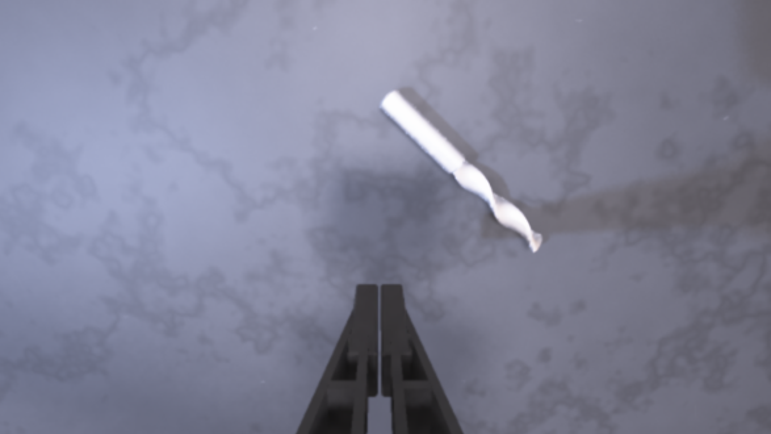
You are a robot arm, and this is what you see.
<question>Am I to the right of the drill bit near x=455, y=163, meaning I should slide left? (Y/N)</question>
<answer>N</answer>
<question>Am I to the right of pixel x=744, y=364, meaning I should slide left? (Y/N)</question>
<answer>N</answer>
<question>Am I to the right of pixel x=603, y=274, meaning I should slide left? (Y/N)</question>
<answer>N</answer>
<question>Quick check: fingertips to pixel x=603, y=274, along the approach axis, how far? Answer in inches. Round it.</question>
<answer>About 2 in</answer>
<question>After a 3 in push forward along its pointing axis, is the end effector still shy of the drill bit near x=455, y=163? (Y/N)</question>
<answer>N</answer>
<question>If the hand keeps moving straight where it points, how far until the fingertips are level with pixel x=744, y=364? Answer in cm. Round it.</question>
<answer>About 5 cm</answer>
